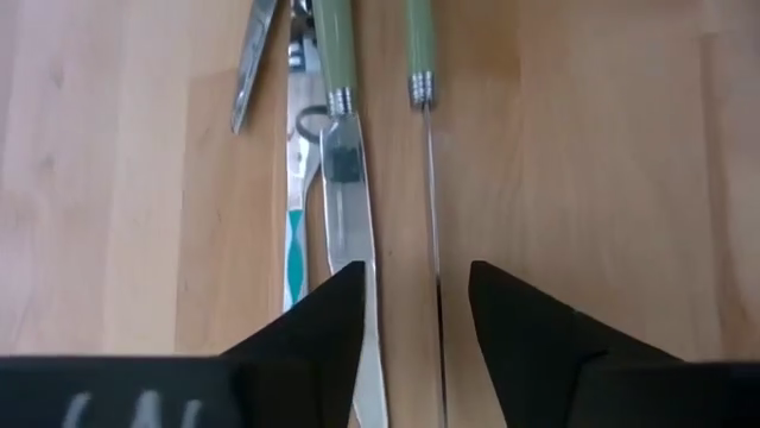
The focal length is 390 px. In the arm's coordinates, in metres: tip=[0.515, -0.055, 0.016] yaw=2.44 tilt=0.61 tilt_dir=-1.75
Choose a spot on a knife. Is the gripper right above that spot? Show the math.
Knife: at (344, 164)
Spot straight below the gripper: (431, 285)
Error right in the picture ≈ -0.029 m
Error up in the picture ≈ 0.042 m
Picture right, in the arm's axes = (cos(yaw), sin(yaw)) = (cos(2.44), sin(2.44)) = (-0.764, 0.645)
Picture up, in the arm's axes = (-sin(yaw), cos(yaw)) = (-0.645, -0.764)
Move = error right × picture right + error up × picture up = -0.029 × (-0.764, 0.645) + 0.042 × (-0.645, -0.764) = (-0.005, -0.051) m
Goal = tip + move = (0.515, -0.055) + (-0.005, -0.051) = (0.510, -0.106) m
Length of the move = √((-0.005)² + (-0.051)²) = 0.051 m
Lined up (within 0.02 m)? 0.051 ≥ 0.02, so no
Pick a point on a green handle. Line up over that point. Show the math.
Green handle: at (330, 51)
Spot straight below the gripper: (431, 285)
Error right in the picture ≈ -0.034 m
Error up in the picture ≈ 0.085 m
Picture right, in the arm's axes = (cos(yaw), sin(yaw)) = (cos(2.44), sin(2.44)) = (-0.764, 0.645)
Picture up, in the arm's axes = (-sin(yaw), cos(yaw)) = (-0.645, -0.764)
Move = error right × picture right + error up × picture up = -0.034 × (-0.764, 0.645) + 0.085 × (-0.645, -0.764) = (-0.029, -0.087) m
Goal = tip + move = (0.515, -0.055) + (-0.029, -0.087) = (0.486, -0.142) m
Length of the move = √((-0.029)² + (-0.087)²) = 0.092 m
Lined up to begin with (within 0.02 m)? 0.092 ≥ 0.02, so no
